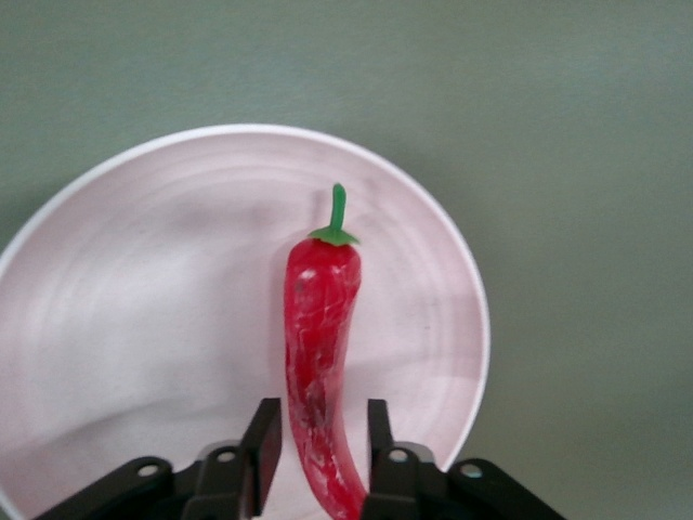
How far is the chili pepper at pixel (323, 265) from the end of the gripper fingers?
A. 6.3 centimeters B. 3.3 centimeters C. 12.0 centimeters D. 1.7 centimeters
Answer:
A. 6.3 centimeters
